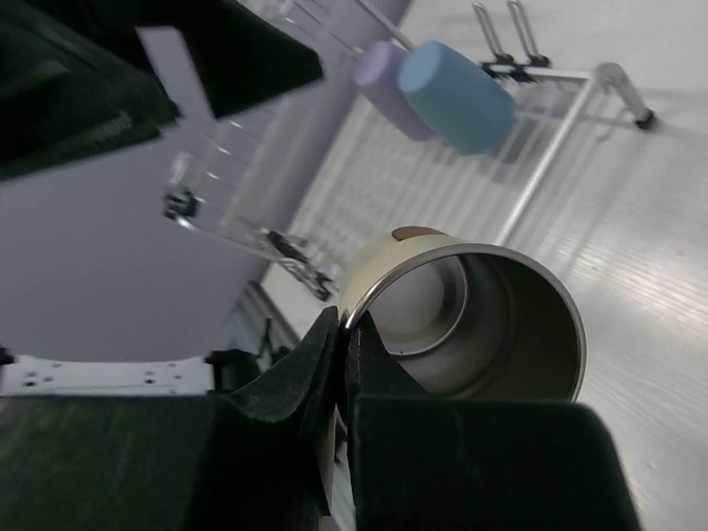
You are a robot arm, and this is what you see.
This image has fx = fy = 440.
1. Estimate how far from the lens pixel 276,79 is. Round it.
8in.
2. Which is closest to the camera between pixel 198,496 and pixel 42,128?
Pixel 198,496.
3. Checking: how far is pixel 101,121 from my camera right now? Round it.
5in.
